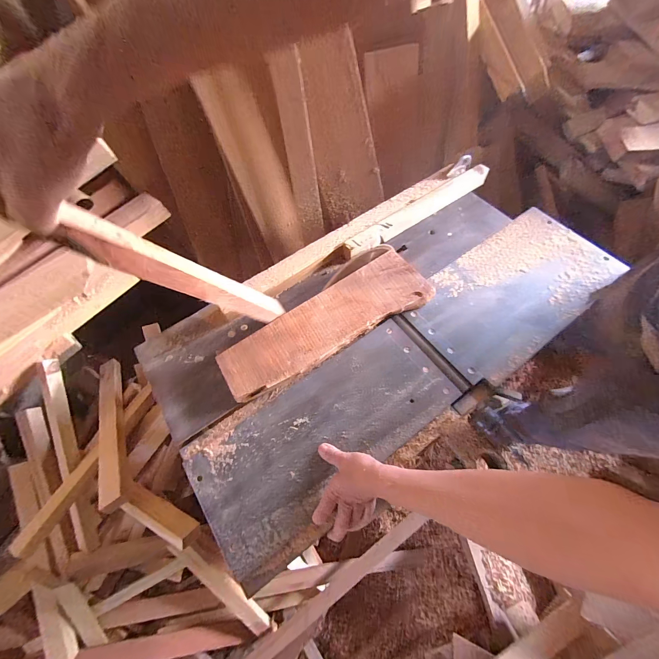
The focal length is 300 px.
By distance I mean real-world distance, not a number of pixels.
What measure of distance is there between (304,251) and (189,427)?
0.435 m

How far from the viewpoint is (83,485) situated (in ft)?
2.252

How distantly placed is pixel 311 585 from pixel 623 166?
1.624 m

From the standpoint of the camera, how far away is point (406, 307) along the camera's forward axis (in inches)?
24.92

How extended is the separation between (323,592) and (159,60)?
45.72 inches

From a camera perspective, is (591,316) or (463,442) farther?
(463,442)

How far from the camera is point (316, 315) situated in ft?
2.038

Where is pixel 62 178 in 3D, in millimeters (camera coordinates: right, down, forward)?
(-197, -111, 220)

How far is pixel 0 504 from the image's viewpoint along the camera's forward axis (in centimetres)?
88.9

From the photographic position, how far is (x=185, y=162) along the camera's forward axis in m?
0.733

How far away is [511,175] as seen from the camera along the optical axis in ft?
3.584

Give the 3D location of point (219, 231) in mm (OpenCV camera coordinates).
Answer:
(-318, -284, 864)

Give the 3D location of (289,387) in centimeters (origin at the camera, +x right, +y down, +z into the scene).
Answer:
(-7.9, 11.5, 59.2)

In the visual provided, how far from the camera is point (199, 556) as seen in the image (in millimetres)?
775

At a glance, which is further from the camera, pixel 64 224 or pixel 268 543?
pixel 268 543

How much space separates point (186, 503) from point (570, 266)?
3.602 feet

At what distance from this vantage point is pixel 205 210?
0.822 m

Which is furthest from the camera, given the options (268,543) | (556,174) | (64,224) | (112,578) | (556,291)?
(556,174)

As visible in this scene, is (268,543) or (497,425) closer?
(268,543)

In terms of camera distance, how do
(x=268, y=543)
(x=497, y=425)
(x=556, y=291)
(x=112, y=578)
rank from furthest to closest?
(x=112, y=578)
(x=556, y=291)
(x=497, y=425)
(x=268, y=543)

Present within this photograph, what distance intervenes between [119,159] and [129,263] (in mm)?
545

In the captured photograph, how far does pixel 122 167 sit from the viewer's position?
0.705 m

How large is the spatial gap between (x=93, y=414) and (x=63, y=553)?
390 millimetres
